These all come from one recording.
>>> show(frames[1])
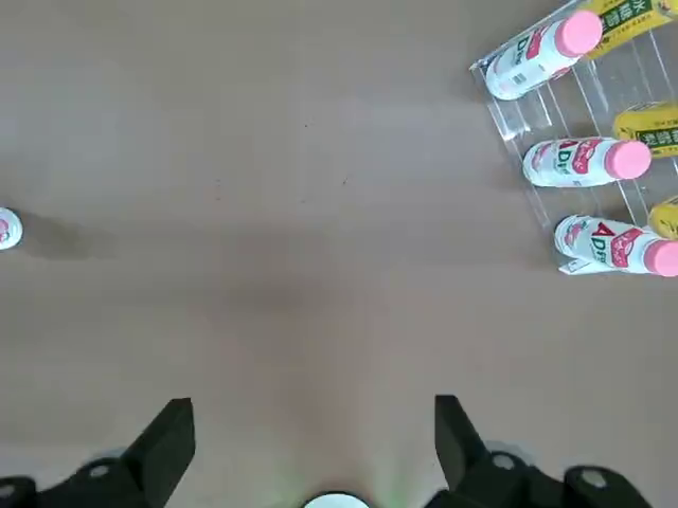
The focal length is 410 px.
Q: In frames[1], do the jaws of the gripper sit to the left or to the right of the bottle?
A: left
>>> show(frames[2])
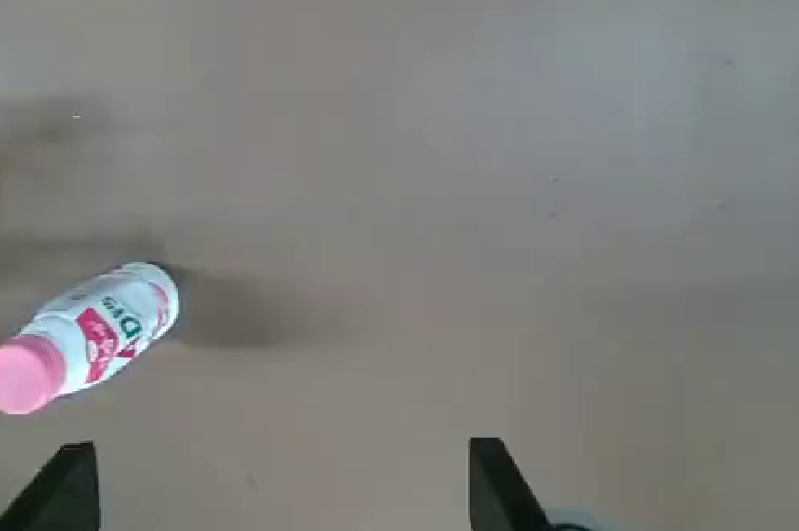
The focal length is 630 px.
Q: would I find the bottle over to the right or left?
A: left
